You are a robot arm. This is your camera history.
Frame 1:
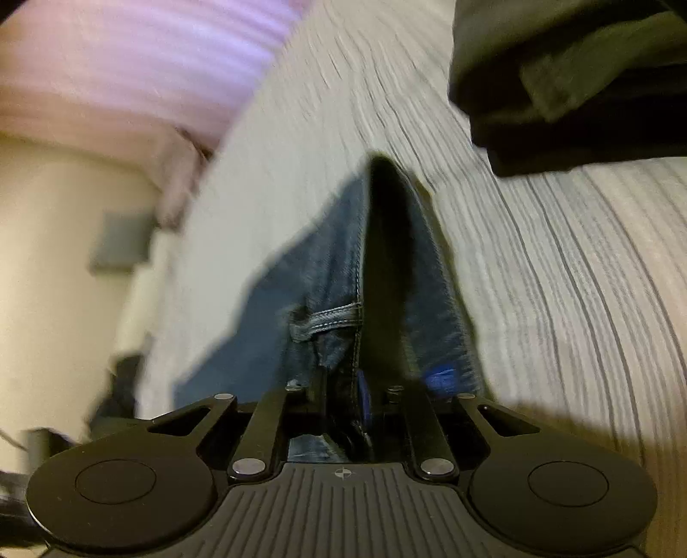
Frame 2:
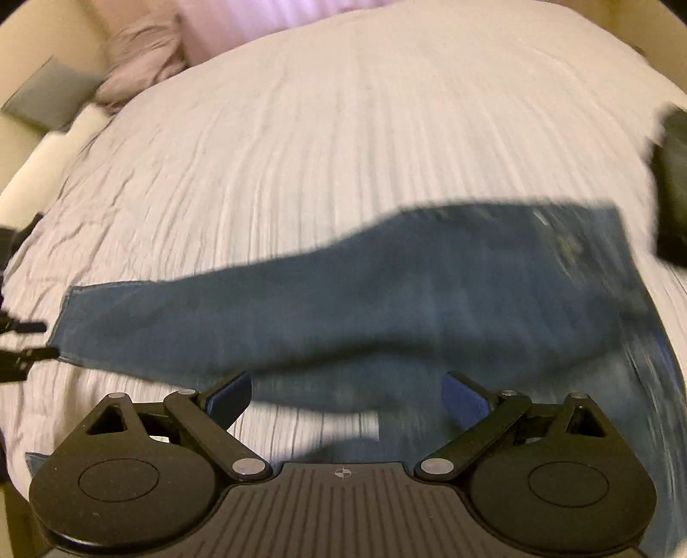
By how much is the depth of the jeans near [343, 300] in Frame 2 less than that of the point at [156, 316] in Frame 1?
68.6 cm
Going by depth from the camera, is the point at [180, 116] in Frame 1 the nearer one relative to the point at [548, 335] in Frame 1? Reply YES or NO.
NO
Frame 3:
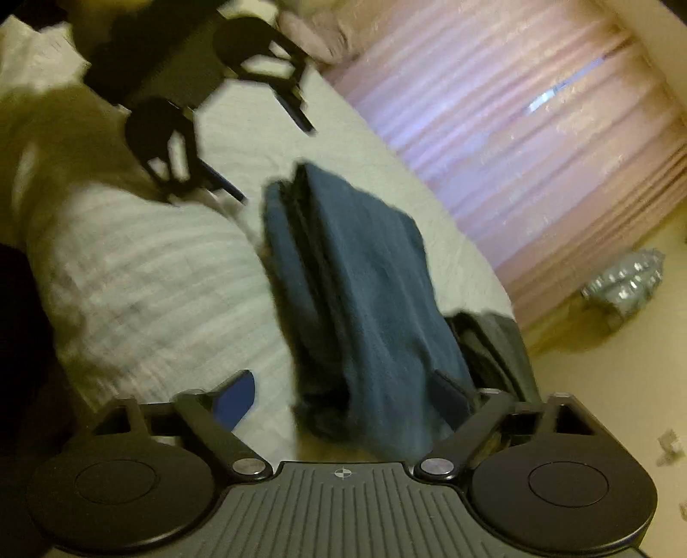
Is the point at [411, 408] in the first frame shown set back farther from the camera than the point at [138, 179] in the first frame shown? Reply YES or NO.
NO
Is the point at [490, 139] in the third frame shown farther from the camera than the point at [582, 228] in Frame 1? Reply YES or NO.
YES
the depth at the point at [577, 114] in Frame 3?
roughly 132.4 cm
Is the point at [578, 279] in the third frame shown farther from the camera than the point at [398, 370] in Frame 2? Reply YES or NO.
YES
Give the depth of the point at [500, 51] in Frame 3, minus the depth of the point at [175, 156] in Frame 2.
84.0 cm
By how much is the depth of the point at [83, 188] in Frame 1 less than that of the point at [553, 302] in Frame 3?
45.1 cm
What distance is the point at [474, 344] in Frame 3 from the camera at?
roughly 43.8 cm
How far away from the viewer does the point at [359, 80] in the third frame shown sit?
roughly 168.2 cm
